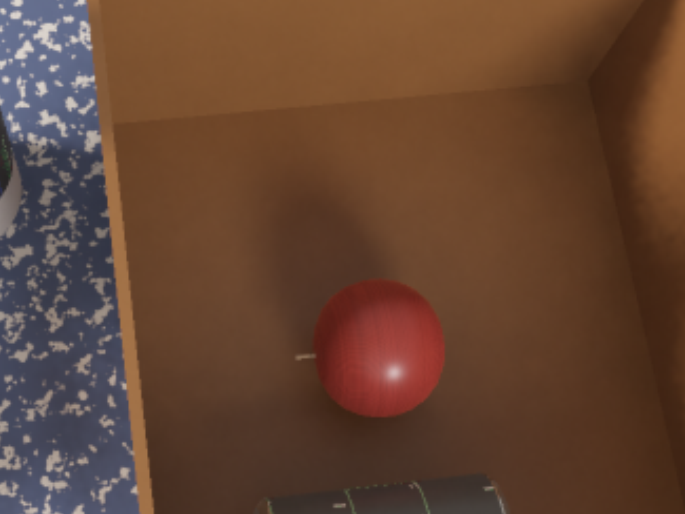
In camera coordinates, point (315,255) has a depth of 67.9 cm.
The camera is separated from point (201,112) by 69.6 cm.
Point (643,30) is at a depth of 66.4 cm.
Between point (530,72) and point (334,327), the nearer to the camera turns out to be point (334,327).
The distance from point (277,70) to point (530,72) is 15.6 cm.
